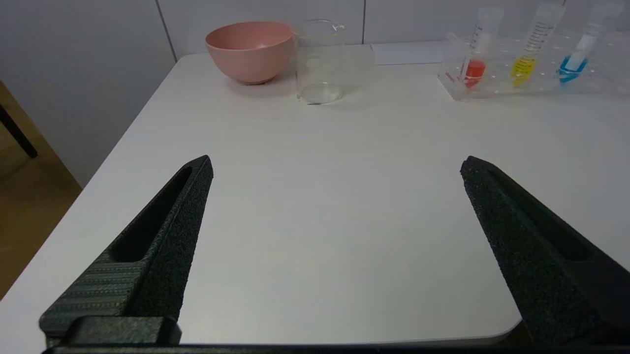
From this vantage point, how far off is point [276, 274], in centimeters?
Around 28.2 cm.
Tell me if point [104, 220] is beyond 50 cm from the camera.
No.
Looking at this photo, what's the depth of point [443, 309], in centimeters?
About 25.2 cm from the camera.
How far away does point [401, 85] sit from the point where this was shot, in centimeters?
Its depth is about 50.6 cm.
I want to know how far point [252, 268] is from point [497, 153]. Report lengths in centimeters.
About 31.3 cm, straight-line.
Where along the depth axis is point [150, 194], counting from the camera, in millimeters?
The depth is 362 mm.
